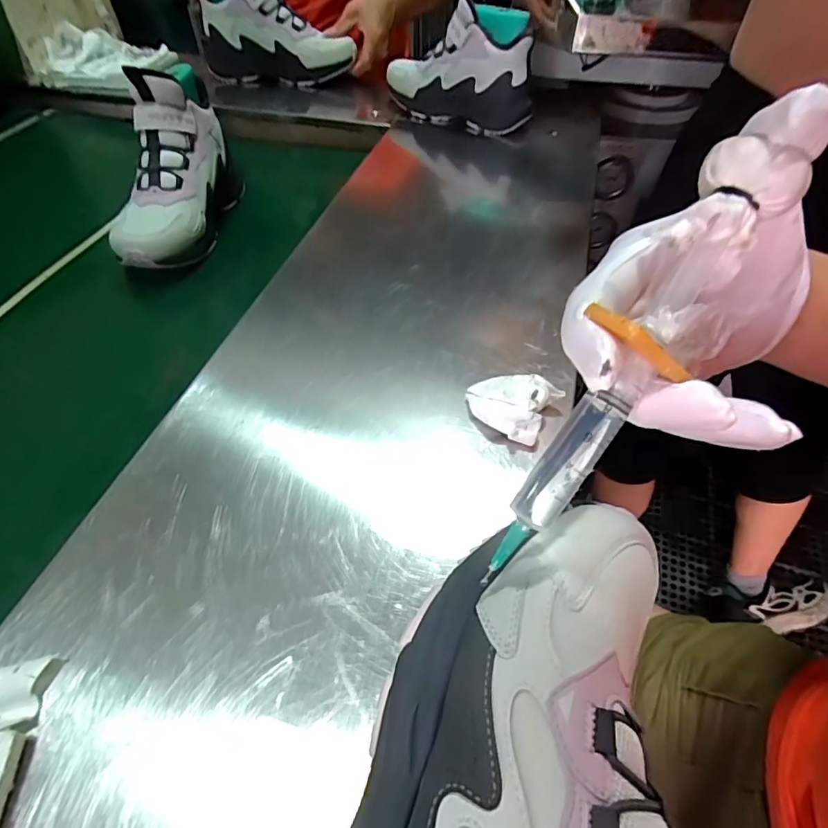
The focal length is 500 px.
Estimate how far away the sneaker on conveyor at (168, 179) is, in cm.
55.8
